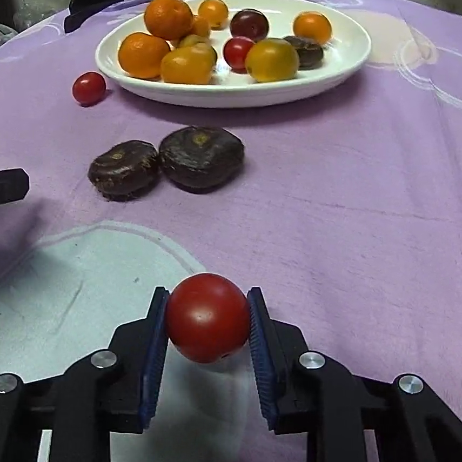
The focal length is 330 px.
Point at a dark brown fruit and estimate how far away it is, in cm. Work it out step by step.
Position in the image: (199, 158)
Edge pixels: (159, 157), (242, 162)
Size in pixels = √((242 - 159)² + (162 - 157)²) = 83 px
Actual size ≈ 4.6 cm
Distance from the camera = focal length × actual size / size in pixels = 330 × 4.6 / 83 = 18.3 cm
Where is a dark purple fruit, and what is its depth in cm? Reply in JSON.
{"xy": [250, 24], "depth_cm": 27.8}
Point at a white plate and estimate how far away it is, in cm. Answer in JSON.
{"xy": [232, 89], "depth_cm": 19.4}
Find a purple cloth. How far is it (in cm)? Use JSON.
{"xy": [436, 216], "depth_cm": 15.7}
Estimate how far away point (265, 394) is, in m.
0.07
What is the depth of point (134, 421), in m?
0.06
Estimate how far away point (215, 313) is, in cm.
10.2
